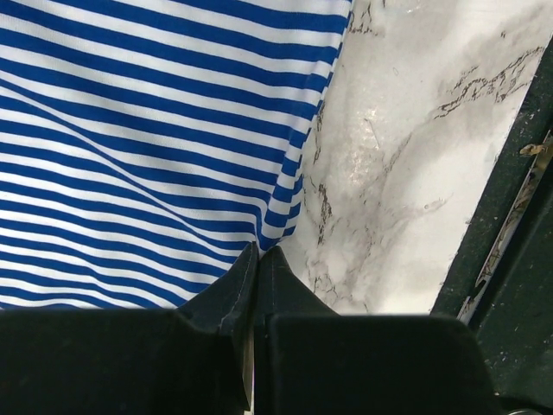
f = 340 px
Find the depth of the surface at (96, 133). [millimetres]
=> 136mm.
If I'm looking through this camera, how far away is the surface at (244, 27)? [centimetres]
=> 11.8cm.
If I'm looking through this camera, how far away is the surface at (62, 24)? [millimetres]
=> 119mm.
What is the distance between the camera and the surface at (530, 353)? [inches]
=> 7.6in.
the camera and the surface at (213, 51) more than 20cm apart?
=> Nope.
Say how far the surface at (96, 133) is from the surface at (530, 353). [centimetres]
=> 25.3cm.
